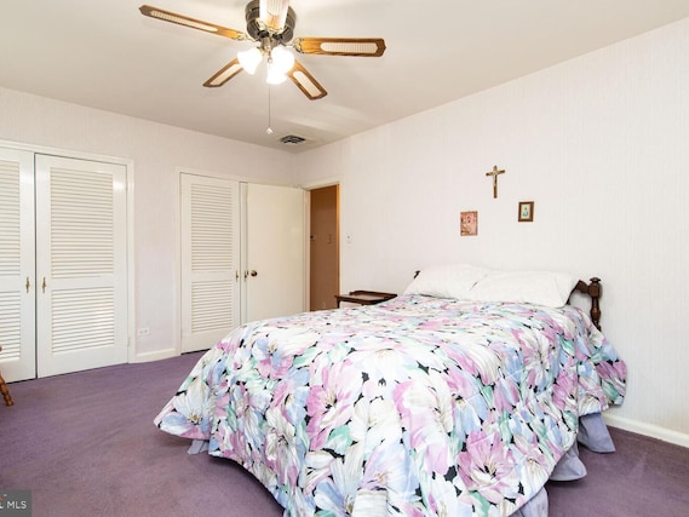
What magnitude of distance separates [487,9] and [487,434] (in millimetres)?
2154

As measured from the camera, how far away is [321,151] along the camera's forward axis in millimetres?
4791

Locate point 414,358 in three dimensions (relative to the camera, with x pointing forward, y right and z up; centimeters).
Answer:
(142, 26, -37)

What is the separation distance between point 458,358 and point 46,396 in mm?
3186

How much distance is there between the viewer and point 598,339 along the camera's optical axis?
8.14 ft

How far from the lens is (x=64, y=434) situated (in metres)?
2.34

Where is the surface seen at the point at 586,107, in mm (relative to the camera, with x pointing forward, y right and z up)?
(2631, 1638, 1025)

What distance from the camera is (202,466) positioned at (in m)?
2.00

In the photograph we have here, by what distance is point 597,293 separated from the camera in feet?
8.27

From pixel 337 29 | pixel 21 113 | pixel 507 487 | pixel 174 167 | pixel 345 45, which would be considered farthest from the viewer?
pixel 174 167

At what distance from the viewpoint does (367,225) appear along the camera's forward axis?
4203 millimetres

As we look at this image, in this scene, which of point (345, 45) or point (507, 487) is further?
point (345, 45)

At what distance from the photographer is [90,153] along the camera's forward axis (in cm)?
353

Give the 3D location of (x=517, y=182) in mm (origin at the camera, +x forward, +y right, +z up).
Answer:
(2991, 1336, 589)

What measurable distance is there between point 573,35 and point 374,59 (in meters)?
1.23

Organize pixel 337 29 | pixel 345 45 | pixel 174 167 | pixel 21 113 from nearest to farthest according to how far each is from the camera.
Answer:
pixel 345 45 → pixel 337 29 → pixel 21 113 → pixel 174 167

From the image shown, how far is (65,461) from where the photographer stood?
2.03m

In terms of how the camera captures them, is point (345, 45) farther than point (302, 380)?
Yes

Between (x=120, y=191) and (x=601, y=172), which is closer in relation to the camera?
(x=601, y=172)

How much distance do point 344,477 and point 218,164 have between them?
154 inches

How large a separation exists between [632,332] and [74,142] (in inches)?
184

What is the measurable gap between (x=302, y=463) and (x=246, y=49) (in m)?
2.49

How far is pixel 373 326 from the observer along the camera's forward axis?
6.50 feet
